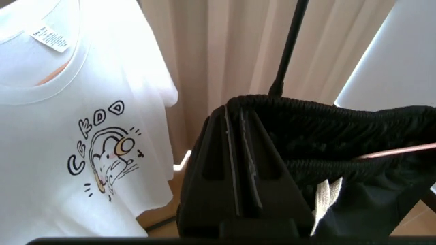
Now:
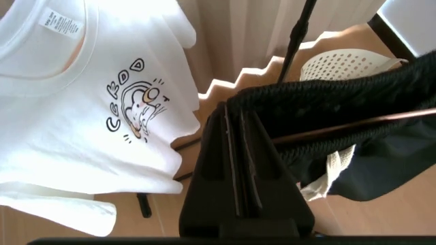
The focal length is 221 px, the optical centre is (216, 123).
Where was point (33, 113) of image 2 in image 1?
out of view
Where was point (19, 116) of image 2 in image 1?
out of view
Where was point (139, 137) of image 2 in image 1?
[102, 191]
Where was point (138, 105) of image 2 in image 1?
[108, 156]
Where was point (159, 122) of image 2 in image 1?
[127, 184]
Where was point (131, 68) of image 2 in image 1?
[109, 109]
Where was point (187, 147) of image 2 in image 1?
[157, 228]
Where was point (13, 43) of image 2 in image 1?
out of view
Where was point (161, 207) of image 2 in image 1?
out of view
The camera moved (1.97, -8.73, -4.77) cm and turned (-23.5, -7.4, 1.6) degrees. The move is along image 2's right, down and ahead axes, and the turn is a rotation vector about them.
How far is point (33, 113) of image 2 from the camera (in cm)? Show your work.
Match in image 1: out of view, so can't triangulate
Depth by eye ≈ 31.7 cm
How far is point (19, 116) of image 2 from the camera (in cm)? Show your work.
Match in image 1: out of view, so can't triangulate
Depth by eye ≈ 30.5 cm
